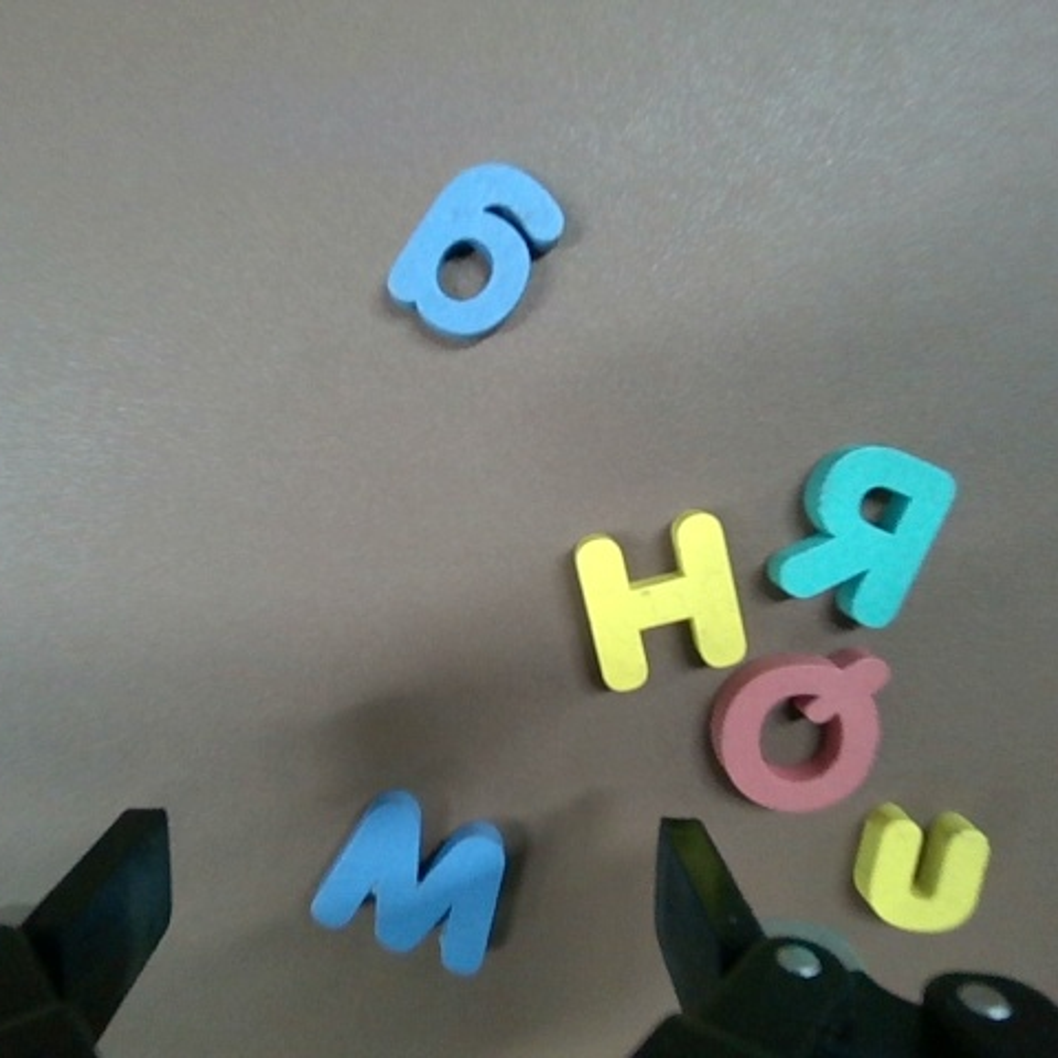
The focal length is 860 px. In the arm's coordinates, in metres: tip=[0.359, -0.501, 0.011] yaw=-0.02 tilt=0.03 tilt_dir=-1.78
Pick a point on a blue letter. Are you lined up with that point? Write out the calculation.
Blue letter: pixel (380, 860)
Going straight down, the gripper lands at: (418, 827)
Error right in the picture ≈ -0.009 m
Error up in the picture ≈ -0.007 m
Picture right, in the arm's axes = (cos(yaw), sin(yaw)) = (cos(-0.02), sin(-0.02)) = (1.000, -0.020)
Picture up, in the arm's axes = (-sin(yaw), cos(yaw)) = (0.020, 1.000)
Move = error right × picture right + error up × picture up = -0.009 × (1.000, -0.020) + (-0.007) × (0.020, 1.000) = (-0.009, -0.007) m
New position = tip + move = (0.359, -0.501) + (-0.009, -0.007) = (0.350, -0.508) m
Length of the move = √((-0.009)² + (-0.007)²) = 0.011 m
Lined up (within 0.02 m)? 0.011 < 0.02, so yes
